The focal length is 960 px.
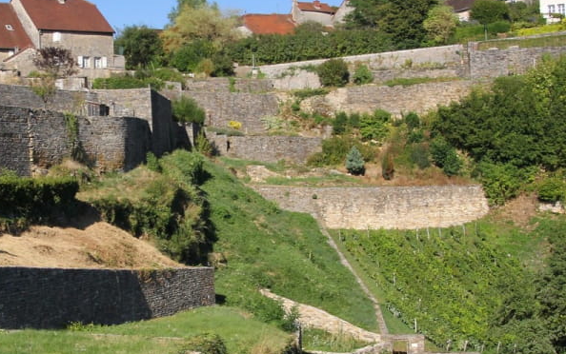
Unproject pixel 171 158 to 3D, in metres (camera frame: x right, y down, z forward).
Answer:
(-3.71, -0.61, 31.97)

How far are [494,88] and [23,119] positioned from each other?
21.6 m

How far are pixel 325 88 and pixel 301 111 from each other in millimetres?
1772

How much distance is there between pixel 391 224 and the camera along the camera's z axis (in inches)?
1395

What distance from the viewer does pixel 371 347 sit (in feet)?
82.8

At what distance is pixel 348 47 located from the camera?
49918mm

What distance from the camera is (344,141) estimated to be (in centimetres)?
4045

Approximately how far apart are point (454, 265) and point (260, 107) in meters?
14.2

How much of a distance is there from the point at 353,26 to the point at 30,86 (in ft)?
124

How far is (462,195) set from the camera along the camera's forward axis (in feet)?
117

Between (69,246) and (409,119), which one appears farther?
(409,119)

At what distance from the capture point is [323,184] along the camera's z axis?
3735cm

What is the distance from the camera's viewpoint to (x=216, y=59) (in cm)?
5081

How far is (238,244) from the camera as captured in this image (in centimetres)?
3032

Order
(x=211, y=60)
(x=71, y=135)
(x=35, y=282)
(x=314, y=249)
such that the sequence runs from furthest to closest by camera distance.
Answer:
(x=211, y=60)
(x=314, y=249)
(x=71, y=135)
(x=35, y=282)

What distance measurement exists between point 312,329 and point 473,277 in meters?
7.16

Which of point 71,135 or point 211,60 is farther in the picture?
point 211,60

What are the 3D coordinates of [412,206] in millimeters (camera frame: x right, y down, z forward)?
(4535, 1051, 35472)

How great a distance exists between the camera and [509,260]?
105ft

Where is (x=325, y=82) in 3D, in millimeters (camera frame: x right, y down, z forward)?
(1882, -4317, 44185)

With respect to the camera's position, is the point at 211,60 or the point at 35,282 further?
the point at 211,60

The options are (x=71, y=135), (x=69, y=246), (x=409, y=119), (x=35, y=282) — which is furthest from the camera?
(x=409, y=119)

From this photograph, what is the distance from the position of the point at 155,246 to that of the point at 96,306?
6350 mm
